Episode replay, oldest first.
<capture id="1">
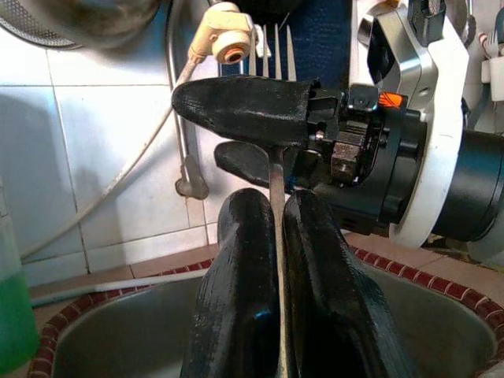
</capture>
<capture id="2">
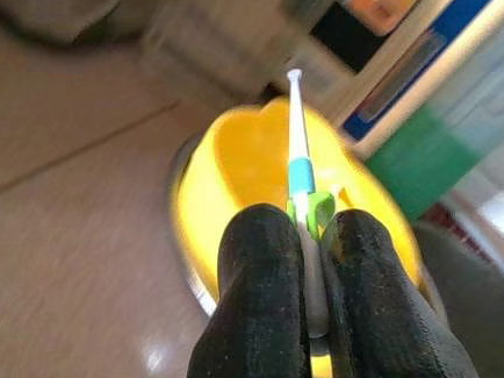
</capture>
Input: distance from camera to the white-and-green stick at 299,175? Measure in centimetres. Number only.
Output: 13.0
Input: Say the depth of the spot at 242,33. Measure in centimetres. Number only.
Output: 29.4
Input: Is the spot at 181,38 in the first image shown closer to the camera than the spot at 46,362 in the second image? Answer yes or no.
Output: no
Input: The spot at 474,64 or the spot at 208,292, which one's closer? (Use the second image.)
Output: spot at 208,292
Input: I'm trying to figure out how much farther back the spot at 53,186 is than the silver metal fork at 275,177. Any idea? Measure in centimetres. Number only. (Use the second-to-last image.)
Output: 31.8
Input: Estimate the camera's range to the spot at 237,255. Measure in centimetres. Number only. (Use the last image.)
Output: 8.3
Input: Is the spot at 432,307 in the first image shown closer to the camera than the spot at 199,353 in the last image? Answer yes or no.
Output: no
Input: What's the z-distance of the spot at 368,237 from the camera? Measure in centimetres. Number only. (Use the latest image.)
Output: 8.5
